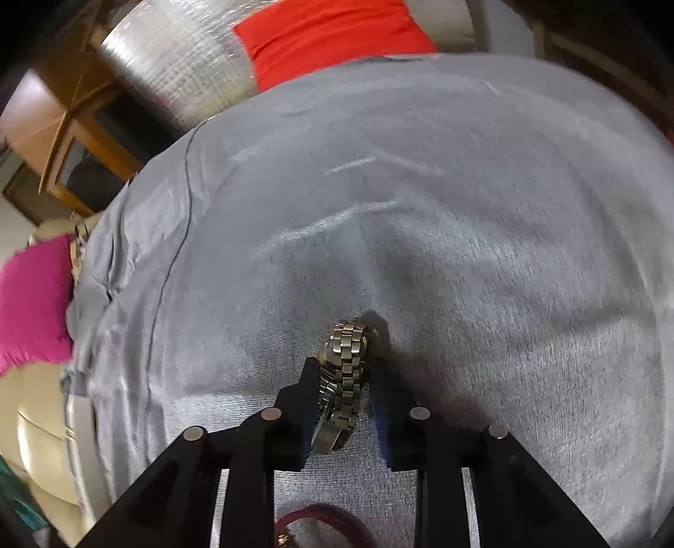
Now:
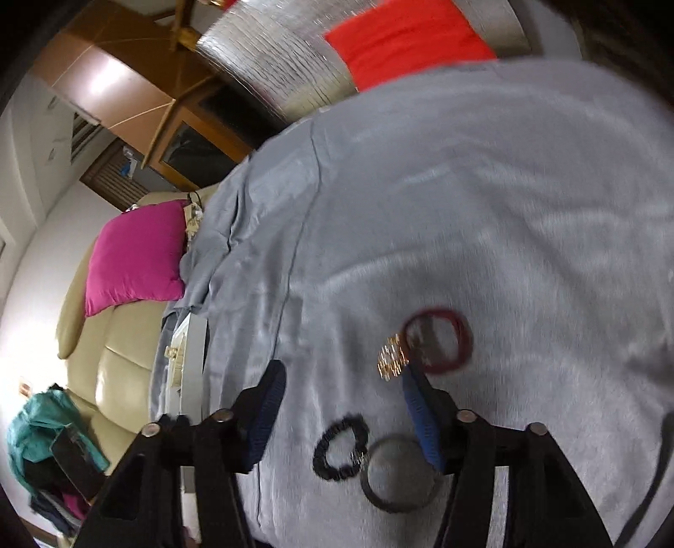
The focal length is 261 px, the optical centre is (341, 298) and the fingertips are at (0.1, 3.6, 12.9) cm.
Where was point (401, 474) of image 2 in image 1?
out of view
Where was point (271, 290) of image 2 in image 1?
[132, 387]
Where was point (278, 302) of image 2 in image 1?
[140, 409]
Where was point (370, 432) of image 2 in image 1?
out of view
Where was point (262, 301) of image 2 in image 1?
[126, 402]
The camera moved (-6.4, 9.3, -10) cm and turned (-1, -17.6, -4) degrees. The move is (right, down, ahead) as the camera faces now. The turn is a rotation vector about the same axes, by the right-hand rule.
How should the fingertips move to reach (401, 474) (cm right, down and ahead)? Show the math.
Same point in image 1: out of view, so can't triangulate
Depth by eye ≈ 15.8 cm
Right of the camera ≈ 4.5 cm
Down from the camera ≈ 13.2 cm
Offset = (right, down, depth) - fingertips = (4.5, 13.2, 15.8) - (0.1, 3.6, 12.9) = (4.4, 9.6, 2.9) cm
Is that point where the fingertips would close? no
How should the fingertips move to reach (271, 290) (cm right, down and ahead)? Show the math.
Same point in image 1: (132, 387)
Lens distortion: too large to triangulate
Depth by eye ≈ 37.1 cm
Right of the camera ≈ -10.2 cm
Down from the camera ≈ -1.1 cm
Offset = (right, down, depth) - fingertips = (-10.2, -1.1, 37.1) - (0.1, 3.6, 12.9) = (-10.3, -4.7, 24.2) cm
Is that point where the fingertips would close? no
